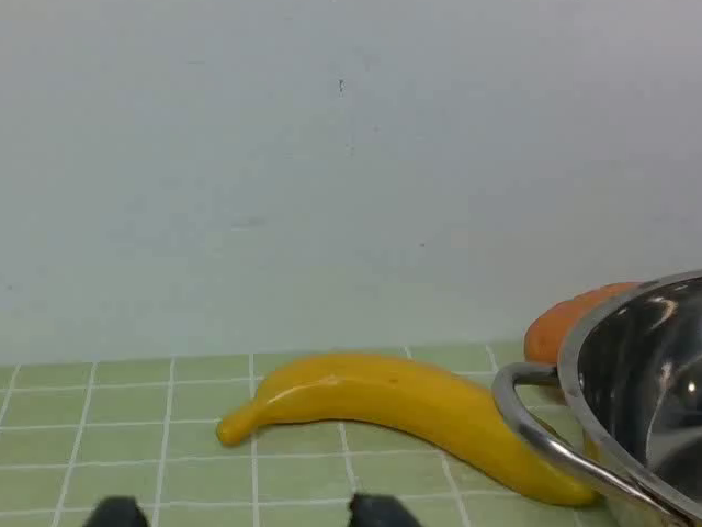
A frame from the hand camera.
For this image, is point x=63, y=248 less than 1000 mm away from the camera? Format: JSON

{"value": true}

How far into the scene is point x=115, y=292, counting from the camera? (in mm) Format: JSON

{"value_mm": 579}

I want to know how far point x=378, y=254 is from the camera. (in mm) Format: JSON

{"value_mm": 592}

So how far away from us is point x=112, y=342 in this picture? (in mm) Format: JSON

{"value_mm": 592}

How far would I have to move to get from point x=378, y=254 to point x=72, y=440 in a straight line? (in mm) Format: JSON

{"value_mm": 208}

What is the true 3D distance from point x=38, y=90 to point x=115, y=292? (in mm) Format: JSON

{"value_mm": 127}

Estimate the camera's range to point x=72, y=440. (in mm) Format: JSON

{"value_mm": 512}

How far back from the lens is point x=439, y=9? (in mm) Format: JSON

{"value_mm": 535}

